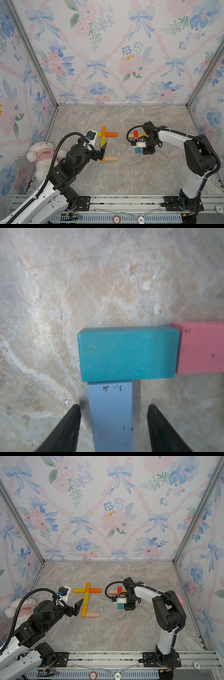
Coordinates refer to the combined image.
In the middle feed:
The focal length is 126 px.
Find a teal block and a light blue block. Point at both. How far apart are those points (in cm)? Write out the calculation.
Teal block: at (128, 353), depth ~ 7.6 cm
Light blue block: at (110, 422), depth ~ 8.5 cm
Gap in the image plane ~ 4.5 cm
Depth gap = 8.5 - 7.6 = 0.9 cm
Distance = sqrt(gap in the image plane**2 + depth gap**2) = sqrt(4.5**2 + 0.9**2) = 4.6 cm
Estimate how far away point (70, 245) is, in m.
0.072
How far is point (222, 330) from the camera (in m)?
0.074
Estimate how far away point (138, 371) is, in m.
0.079
